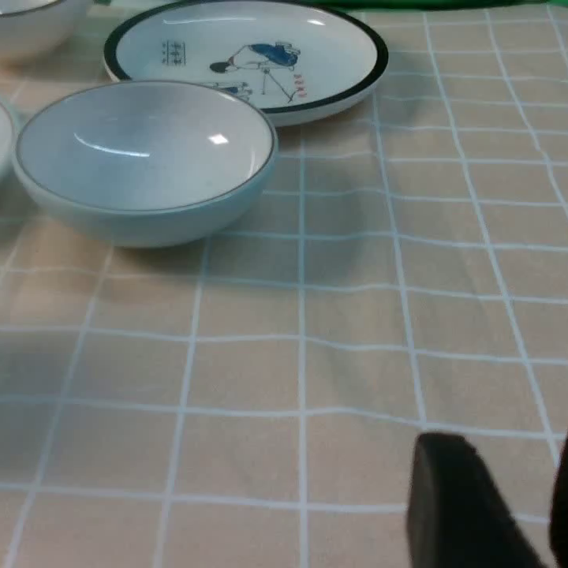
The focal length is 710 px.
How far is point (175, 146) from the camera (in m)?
0.40
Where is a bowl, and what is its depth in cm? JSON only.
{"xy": [142, 158], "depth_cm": 40.0}
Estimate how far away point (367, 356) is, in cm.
30.6
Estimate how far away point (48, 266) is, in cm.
34.7
